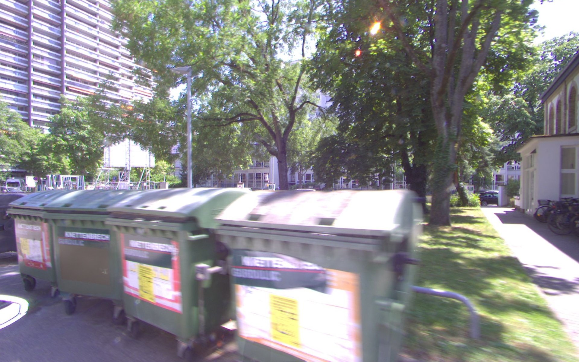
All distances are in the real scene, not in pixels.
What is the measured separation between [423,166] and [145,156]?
24.6 metres

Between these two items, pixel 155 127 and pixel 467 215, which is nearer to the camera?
pixel 155 127

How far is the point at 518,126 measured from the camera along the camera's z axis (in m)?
26.5

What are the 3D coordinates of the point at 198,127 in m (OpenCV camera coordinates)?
(-3.58, -2.24, 11.61)

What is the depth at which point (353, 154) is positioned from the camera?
642 inches

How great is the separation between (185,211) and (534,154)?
754 inches

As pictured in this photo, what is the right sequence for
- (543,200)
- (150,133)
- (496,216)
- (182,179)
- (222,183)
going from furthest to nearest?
(222,183), (182,179), (496,216), (543,200), (150,133)

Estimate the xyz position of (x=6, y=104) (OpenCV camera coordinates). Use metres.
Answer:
(-33.72, -9.40, 35.22)

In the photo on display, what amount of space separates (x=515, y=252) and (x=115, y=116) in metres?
13.8

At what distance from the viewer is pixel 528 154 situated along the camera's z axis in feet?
53.5

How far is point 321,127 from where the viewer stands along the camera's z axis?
835 inches

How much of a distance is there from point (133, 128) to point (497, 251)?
38.6 feet

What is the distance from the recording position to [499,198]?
27.3 metres

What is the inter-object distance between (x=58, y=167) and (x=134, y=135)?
56.0 m

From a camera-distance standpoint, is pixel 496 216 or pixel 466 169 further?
pixel 466 169

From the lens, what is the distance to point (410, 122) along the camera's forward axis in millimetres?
13573

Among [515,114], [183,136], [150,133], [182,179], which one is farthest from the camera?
[182,179]

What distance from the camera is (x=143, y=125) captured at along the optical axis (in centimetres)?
1276

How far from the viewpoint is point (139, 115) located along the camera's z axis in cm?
1080

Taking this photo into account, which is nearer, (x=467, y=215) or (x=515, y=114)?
(x=467, y=215)

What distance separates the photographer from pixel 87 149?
113 feet

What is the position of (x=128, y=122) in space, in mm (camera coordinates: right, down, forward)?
(-5848, -2234, 10700)

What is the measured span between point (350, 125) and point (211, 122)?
9.83 metres
